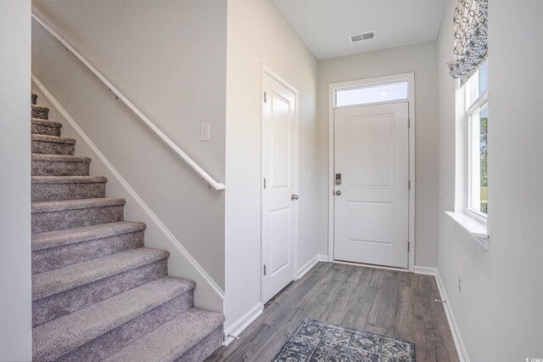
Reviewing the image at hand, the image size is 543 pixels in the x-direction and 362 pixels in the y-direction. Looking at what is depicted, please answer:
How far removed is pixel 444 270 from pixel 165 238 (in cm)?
255

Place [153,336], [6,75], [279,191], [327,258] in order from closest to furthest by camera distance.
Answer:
1. [6,75]
2. [153,336]
3. [279,191]
4. [327,258]

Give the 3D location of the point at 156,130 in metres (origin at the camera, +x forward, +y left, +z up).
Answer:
(2.18, 0.85, 0.37)

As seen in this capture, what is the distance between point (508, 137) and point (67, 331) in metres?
2.10

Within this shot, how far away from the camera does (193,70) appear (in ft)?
7.03

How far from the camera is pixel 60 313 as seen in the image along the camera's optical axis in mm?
1570

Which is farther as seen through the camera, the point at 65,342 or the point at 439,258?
the point at 439,258

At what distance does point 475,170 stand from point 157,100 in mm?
2377

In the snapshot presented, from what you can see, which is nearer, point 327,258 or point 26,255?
point 26,255

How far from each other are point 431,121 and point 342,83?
1201 millimetres

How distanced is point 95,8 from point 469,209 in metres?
3.47

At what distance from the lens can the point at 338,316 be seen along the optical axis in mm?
2412

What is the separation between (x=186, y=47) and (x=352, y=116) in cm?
240

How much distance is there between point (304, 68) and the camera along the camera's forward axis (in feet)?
11.7

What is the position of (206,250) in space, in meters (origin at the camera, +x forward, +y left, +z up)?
(2.09, 0.46, -0.49)

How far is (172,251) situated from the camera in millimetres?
2219

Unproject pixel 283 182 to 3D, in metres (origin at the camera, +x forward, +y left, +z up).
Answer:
(2.96, -0.12, -0.01)

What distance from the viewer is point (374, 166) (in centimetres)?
375

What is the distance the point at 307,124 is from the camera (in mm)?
3668

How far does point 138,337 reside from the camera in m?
1.70

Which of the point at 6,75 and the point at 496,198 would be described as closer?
the point at 6,75

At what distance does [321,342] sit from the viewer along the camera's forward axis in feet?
6.61

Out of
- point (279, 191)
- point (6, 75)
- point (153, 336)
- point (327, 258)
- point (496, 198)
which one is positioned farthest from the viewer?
point (327, 258)
